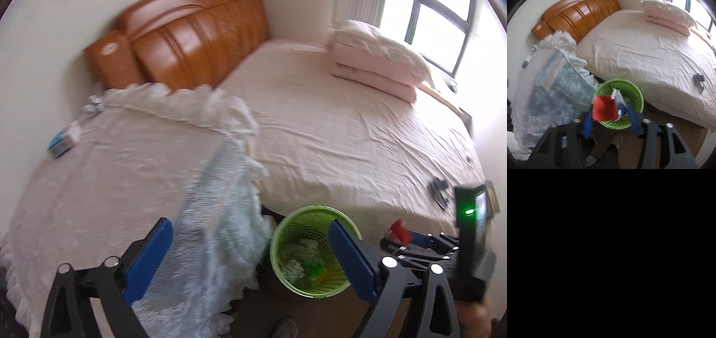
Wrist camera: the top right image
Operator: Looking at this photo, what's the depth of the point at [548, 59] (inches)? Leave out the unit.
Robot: 9.3
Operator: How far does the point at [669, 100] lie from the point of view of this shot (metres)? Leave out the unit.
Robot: 0.421
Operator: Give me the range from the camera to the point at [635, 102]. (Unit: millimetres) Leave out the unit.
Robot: 517
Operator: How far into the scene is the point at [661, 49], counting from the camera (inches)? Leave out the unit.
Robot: 19.8
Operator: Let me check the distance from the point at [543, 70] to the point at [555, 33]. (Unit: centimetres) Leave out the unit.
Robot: 20.5
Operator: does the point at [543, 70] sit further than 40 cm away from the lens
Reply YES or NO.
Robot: NO.
